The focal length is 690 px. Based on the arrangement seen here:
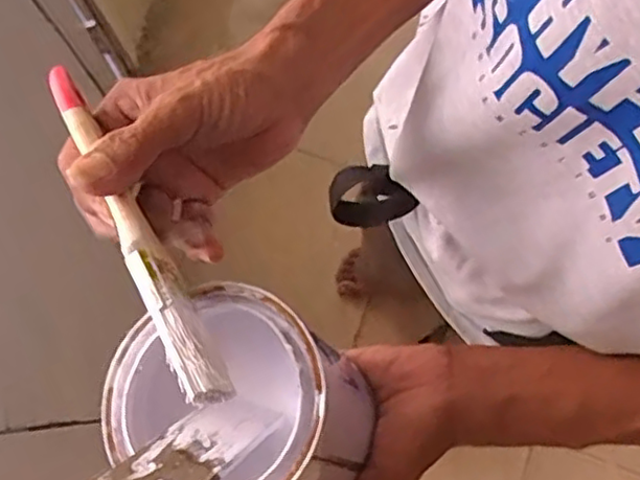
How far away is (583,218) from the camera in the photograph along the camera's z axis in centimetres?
32.9

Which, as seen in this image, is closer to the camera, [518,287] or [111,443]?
[111,443]

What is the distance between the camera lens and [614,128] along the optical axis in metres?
0.28

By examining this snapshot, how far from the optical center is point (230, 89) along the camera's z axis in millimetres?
329

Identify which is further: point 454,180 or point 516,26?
point 454,180

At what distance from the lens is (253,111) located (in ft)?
1.11

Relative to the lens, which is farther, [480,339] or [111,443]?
[480,339]

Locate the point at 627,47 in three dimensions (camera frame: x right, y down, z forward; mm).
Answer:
(107, -67, 247)

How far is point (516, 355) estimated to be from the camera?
394mm

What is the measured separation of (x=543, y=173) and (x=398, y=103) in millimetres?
166

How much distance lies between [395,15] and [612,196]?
16.9 centimetres

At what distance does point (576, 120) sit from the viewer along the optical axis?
29.3cm

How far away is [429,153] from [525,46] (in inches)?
4.43

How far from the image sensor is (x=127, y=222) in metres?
0.30

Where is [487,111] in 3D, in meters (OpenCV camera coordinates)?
(0.078, -0.060, 0.327)

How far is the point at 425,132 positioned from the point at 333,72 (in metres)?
0.06

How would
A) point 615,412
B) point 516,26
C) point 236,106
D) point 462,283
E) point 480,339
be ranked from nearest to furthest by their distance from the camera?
point 516,26
point 236,106
point 615,412
point 462,283
point 480,339

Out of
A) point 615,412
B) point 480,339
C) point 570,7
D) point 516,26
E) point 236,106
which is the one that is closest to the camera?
point 570,7

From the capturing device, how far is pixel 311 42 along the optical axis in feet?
1.18

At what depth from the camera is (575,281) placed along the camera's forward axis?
0.36 metres

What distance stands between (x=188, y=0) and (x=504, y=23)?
1.50m

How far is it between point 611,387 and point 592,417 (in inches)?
0.77

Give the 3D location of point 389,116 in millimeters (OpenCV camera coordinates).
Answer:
(48, -86, 485)
